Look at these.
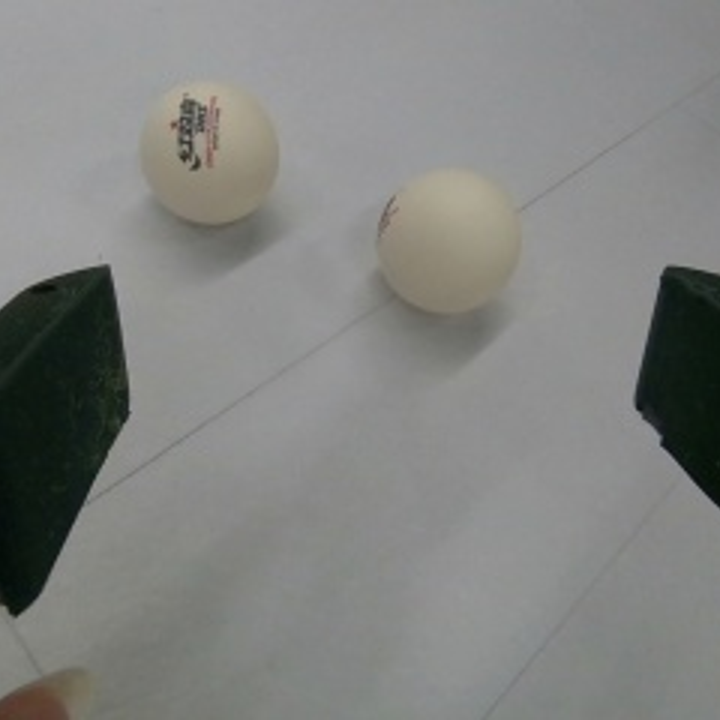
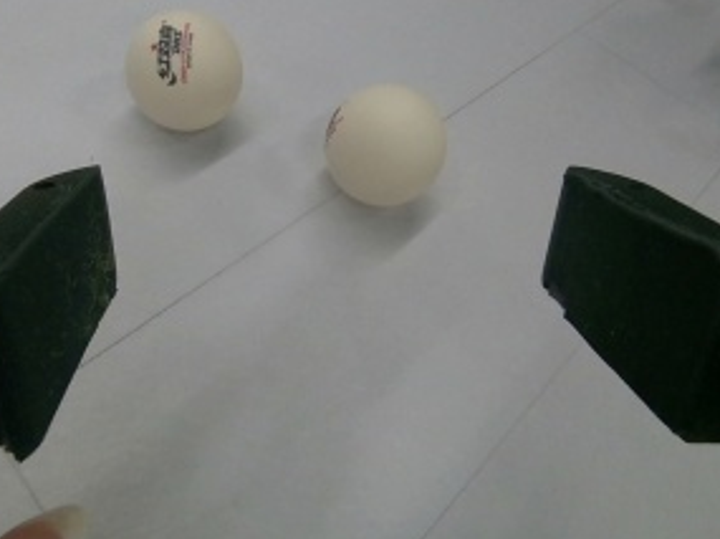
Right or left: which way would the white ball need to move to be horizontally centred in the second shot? right
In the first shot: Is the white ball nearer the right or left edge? left
